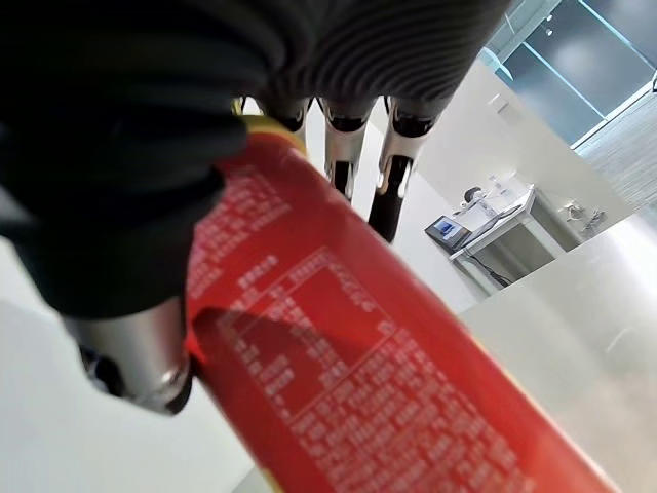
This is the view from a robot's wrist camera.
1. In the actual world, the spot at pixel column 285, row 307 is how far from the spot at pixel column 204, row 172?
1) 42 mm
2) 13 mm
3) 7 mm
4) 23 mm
1
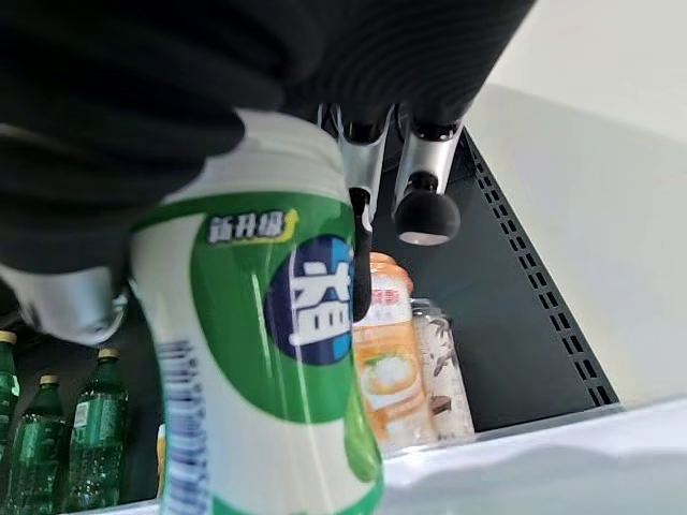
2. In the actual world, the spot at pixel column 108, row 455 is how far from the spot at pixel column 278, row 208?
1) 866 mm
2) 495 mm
2
